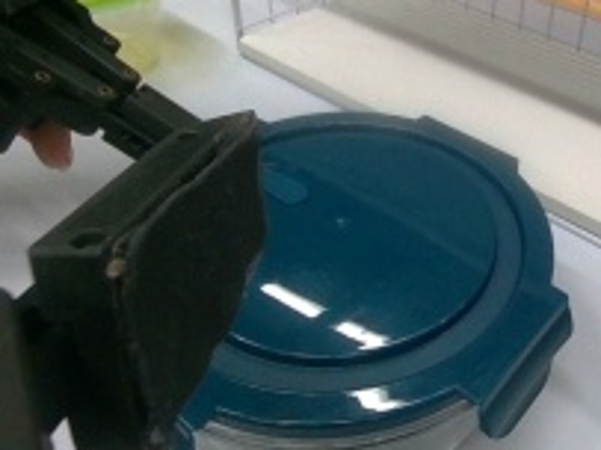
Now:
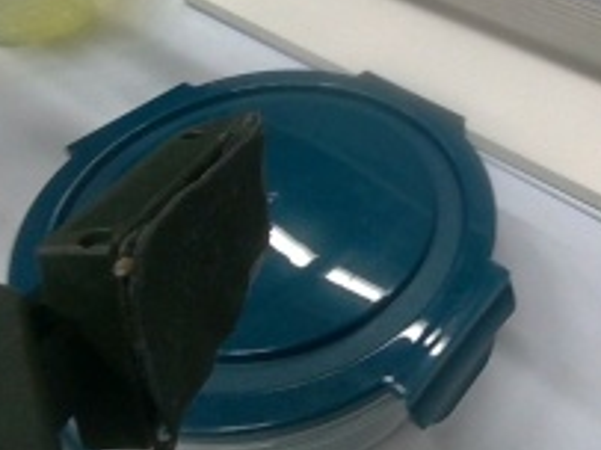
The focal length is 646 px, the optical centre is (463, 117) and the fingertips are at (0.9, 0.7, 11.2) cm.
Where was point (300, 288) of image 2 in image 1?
[372, 302]
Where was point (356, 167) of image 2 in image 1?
[419, 198]
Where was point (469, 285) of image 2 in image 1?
[531, 307]
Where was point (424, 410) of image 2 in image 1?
[493, 419]
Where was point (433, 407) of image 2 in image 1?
[501, 417]
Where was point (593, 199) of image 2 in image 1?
out of view
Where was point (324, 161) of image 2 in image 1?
[389, 191]
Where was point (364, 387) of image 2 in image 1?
[437, 393]
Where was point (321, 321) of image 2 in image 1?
[393, 331]
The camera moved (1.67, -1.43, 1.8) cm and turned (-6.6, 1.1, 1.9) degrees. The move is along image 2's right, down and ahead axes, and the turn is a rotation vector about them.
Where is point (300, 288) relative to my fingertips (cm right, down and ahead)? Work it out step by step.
In image 1: (372, 302)
Lens distortion: small
Without the rotation = (372, 302) rotated by (6.6, -1.1, -1.9) degrees = (367, 227)
Parallax in x = 367 − 300 = 67 px
Pixels from centre = 367 − 463 = -96 px
Depth = (focal length × move right − pixels from centre × move ahead) ÷ parallax = (646 × 1.67 − (-96) × 1.8) ÷ 67 = (1078.82 − (-172.8)) ÷ 67 = 1251.62 ÷ 67 = 18.7 cm
Right of the camera = (x − centre x) × depth ÷ focal length = (300 − 463) × 18.7 ÷ 646 = -4.7 cm
Down from the camera = (y − centre y) × depth ÷ focal length = (288 − 117) × 18.7 ÷ 646 = 4.9 cm
Offset = (right, down, depth) − fingertips = (-4.7, 4.9, 18.7) − (0.9, 0.7, 11.2) = (-5.6, 4.2, 7.5) cm
Between the fingers? no
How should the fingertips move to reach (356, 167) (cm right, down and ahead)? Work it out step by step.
In image 1: (419, 198)
Lens distortion: small
Without the rotation = (419, 198) rotated by (6.6, -1.1, -1.9) degrees = (408, 125)
Parallax in x = 408 − 356 = 52 px
Pixels from centre = 408 − 463 = -55 px
Depth = (focal length × move right − pixels from centre × move ahead) ÷ parallax = (646 × 1.67 − (-55) × 1.8) ÷ 52 = (1078.82 − (-99)) ÷ 52 = 1177.82 ÷ 52 = 22.7 cm
Right of the camera = (x − centre x) × depth ÷ focal length = (356 − 463) × 22.7 ÷ 646 = -3.8 cm
Down from the camera = (y − centre y) × depth ÷ focal length = (167 − 117) × 22.7 ÷ 646 = 1.8 cm
Offset = (right, down, depth) − fingertips = (-3.8, 1.8, 22.7) − (0.9, 0.7, 11.2) = (-4.7, 1.1, 11.5) cm
Between the fingers? no
